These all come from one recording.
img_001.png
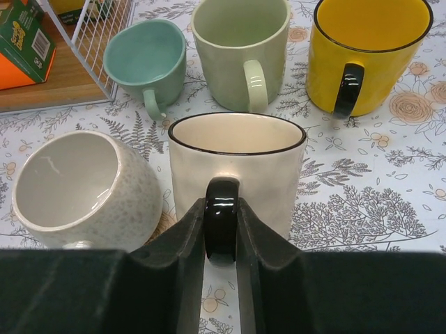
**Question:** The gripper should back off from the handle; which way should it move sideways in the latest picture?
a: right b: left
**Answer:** b

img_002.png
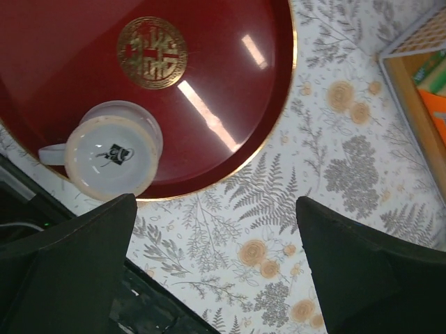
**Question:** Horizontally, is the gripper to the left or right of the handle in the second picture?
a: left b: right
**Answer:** b

